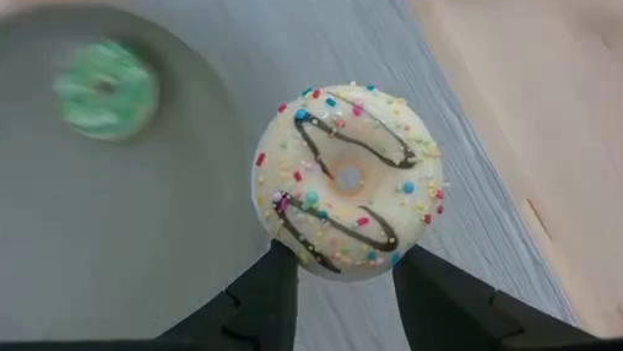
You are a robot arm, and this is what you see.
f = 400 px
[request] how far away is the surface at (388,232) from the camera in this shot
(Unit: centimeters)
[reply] 9.3 centimeters
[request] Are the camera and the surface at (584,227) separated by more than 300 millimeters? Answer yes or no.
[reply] no
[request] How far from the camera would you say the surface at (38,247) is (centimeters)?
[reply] 19.9 centimeters
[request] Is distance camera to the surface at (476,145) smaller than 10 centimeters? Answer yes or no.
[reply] no
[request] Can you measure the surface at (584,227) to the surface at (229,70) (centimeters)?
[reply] 19.8 centimeters
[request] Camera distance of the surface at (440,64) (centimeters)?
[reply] 21.2 centimeters
